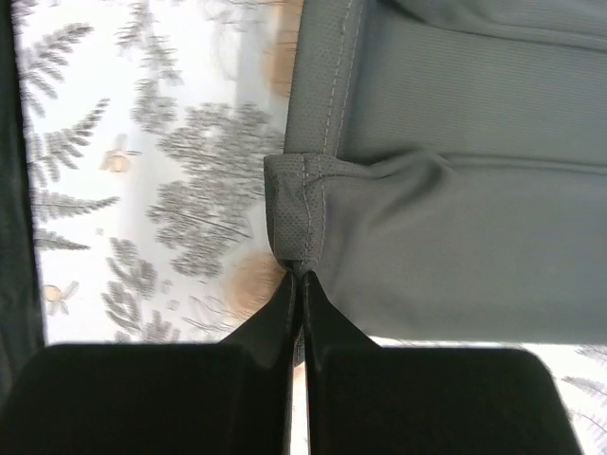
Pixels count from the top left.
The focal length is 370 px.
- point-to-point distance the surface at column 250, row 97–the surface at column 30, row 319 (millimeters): 152
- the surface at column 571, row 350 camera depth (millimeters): 207
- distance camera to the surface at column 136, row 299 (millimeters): 182
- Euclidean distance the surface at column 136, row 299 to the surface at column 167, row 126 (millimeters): 85
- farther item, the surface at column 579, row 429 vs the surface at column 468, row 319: surface at column 579, row 429
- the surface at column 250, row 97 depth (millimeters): 163
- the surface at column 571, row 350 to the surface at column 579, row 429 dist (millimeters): 56
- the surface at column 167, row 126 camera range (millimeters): 164
